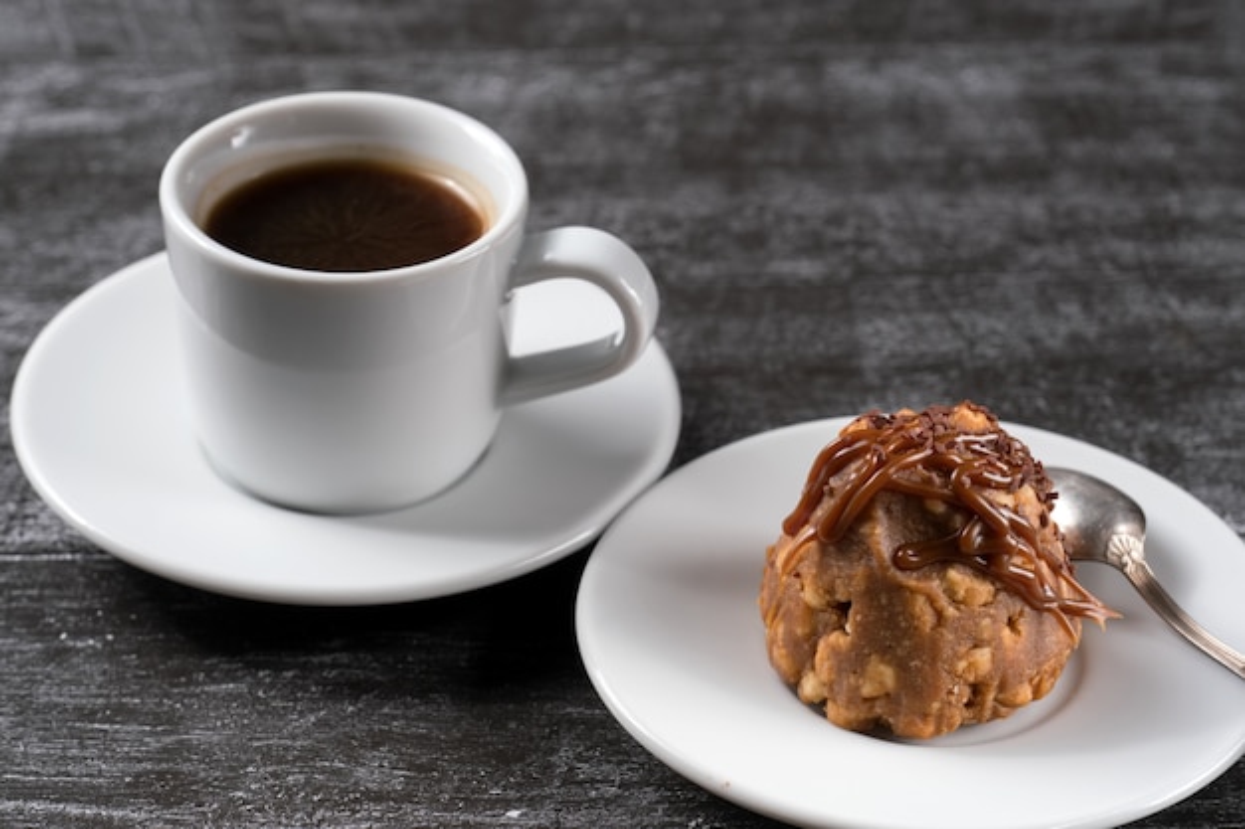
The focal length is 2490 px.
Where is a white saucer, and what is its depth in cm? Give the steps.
Pixel: (315, 559)
Opposite edges: (16, 440), (643, 488)
Size in pixels = sqrt((643 - 16)**2 + (488 - 440)**2) = 629 px
Physical size ~ 12.3 cm
Depth = focal length * physical size / size in pixels = 2490 * 12.3 / 629 = 48.7 cm
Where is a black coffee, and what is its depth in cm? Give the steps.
Pixel: (347, 215)
Opposite edges: (207, 217), (482, 215)
Size in pixels = sqrt((482 - 207)**2 + (217 - 215)**2) = 275 px
Physical size ~ 5.4 cm
Depth = focal length * physical size / size in pixels = 2490 * 5.4 / 275 = 48.9 cm
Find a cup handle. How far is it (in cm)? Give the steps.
Pixel: (599, 273)
Opposite edges: (553, 392), (607, 233)
Size in pixels = sqrt((607 - 553)**2 + (392 - 233)**2) = 168 px
Physical size ~ 3.3 cm
Depth = focal length * physical size / size in pixels = 2490 * 3.3 / 168 = 48.9 cm
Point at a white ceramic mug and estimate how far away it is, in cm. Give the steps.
Pixel: (378, 331)
Opposite edges: (179, 315), (657, 311)
Size in pixels = sqrt((657 - 179)**2 + (315 - 311)**2) = 478 px
Physical size ~ 9.2 cm
Depth = focal length * physical size / size in pixels = 2490 * 9.2 / 478 = 47.9 cm
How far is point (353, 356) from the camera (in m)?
0.463
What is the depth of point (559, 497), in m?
0.486
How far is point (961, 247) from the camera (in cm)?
60.8
